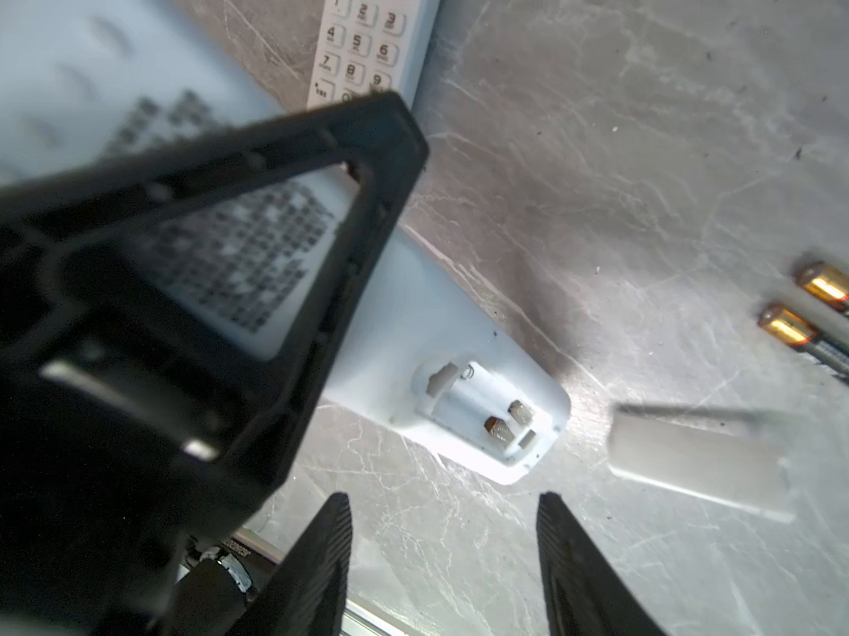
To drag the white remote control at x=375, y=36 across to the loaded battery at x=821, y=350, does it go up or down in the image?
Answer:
down
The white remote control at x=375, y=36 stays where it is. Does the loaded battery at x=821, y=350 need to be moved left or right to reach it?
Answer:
left
